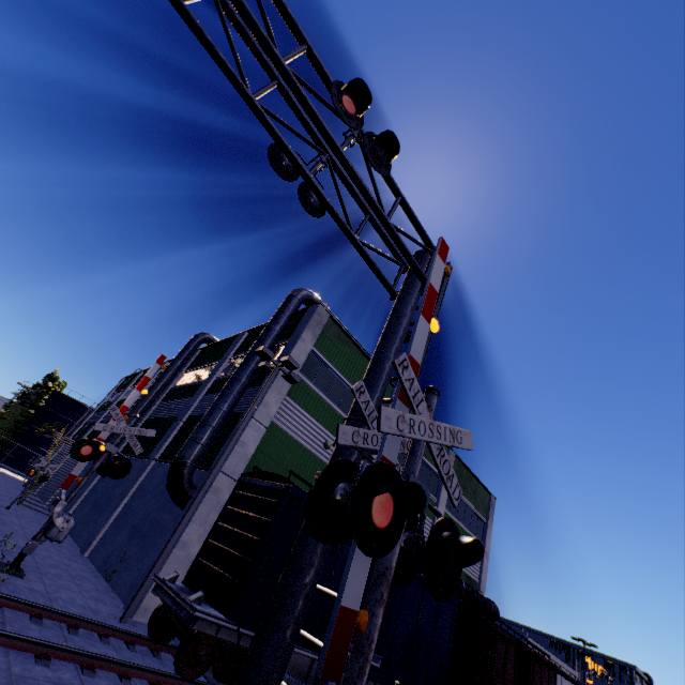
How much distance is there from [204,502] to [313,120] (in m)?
13.2

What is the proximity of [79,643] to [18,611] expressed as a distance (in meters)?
1.57

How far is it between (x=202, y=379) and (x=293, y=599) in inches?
903

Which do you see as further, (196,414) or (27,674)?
(196,414)

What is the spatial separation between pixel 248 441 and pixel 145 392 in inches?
180

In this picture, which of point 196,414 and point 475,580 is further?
point 475,580

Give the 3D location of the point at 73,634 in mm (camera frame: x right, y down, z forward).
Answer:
(-6186, 6703, 7871)

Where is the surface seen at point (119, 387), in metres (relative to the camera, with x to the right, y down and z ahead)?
(-29.06, 5.92, 44.59)

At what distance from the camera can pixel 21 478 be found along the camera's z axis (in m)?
40.6

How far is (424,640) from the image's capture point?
13.2 meters

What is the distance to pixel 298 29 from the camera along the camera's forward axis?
516 centimetres

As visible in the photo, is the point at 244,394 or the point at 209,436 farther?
the point at 244,394

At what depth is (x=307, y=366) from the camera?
18328 mm

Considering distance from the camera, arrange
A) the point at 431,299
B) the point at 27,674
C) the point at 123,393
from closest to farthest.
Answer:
the point at 431,299 → the point at 27,674 → the point at 123,393

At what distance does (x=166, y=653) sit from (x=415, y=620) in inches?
344

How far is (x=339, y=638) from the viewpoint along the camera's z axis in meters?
2.71

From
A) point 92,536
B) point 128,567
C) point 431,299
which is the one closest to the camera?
point 431,299

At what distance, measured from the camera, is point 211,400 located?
797 inches

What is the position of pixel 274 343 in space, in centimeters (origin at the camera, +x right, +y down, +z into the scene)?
(-354, 3, 1783)

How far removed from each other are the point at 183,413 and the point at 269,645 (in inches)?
780

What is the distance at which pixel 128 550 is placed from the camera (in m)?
14.3

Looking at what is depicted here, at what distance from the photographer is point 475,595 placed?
23.0 m

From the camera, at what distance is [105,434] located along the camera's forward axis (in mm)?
11906
